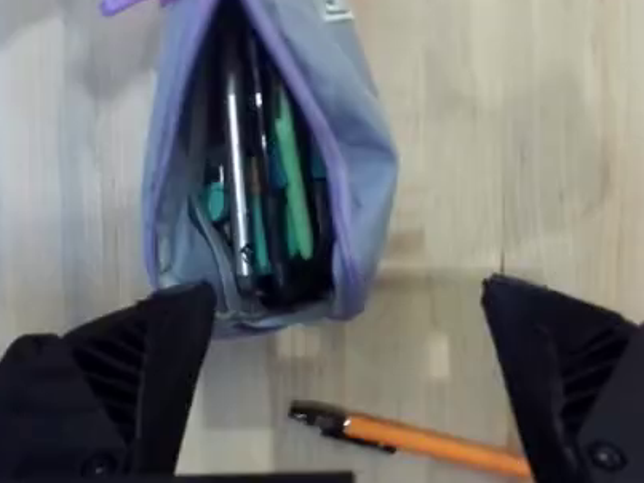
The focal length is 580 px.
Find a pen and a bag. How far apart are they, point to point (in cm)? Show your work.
Pen: at (382, 434), depth ≈ 32.9 cm
Bag: at (294, 11), depth ≈ 25.1 cm
Offset across the image ≈ 21.0 cm
Depth offset = 32.9 - 25.1 = 7.8 cm
Total distance = sqrt(offset across the image^2 + depth offset^2) = sqrt(21.0^2 + 7.8^2) = 22.4 cm
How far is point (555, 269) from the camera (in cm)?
33.6
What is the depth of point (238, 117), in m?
0.288
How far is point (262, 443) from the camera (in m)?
0.336
